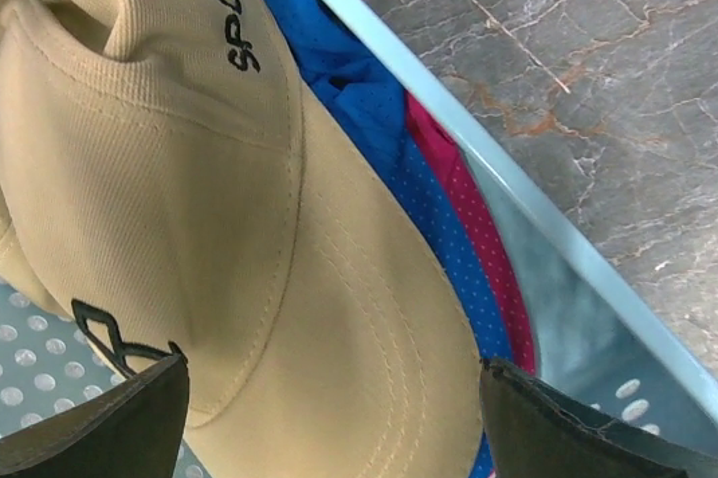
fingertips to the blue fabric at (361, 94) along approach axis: 7.6 cm
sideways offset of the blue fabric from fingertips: right by 0.9 cm
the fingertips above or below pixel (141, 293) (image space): below
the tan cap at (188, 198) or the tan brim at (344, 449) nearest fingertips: the tan brim
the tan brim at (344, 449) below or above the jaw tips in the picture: below
